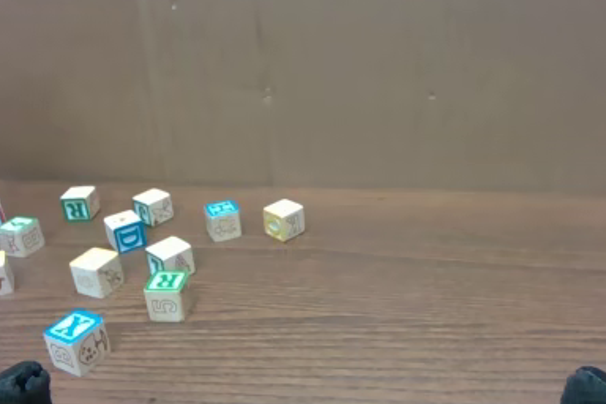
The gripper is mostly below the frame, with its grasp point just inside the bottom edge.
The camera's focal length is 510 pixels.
Operator: In gripper-forward terms, how far away is the picture-face cube at column 168, row 302 from the tips? Answer in millimetres. A rough figure will do.
Robot: 263
Operator: What's the along-axis gap between the gripper tips and the cream picture cube at column 97, row 270? Answer in millimetres. A rough figure will do.
Robot: 297
Operator: Is the gripper currently to the right of the picture-face cube at column 168, row 302, so that it must move left? Yes or no?
Robot: Yes.
Operator: Is the cream picture cube at column 97, row 270 right of the gripper or left of it?
Robot: left
